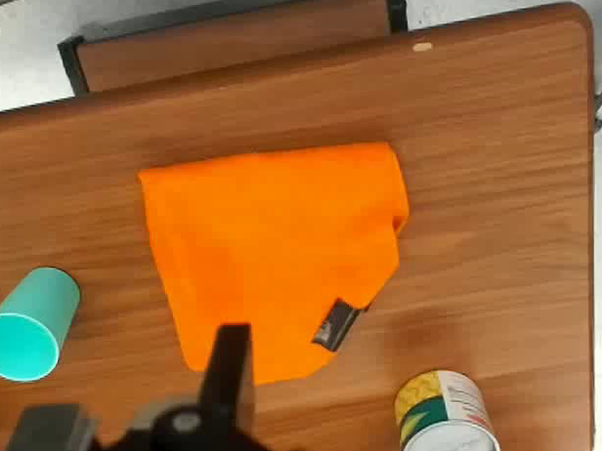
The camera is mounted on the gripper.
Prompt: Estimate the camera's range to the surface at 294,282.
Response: I'd estimate 46.8 cm.

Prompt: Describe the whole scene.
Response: A bright orange cloth with a dark tag lies on a brown table with rounded corners. A teal cup is on its left, and a can with a yellow, green and white label stands near the bottom right. Dark gripper parts reach in from the bottom edge, and another brown surface with a black frame is visible beyond the table.

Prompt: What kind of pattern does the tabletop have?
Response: Brown wood grain

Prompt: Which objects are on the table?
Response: A cloth, a cup and a can

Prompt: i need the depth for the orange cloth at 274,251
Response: I'd estimate 46.1 cm.

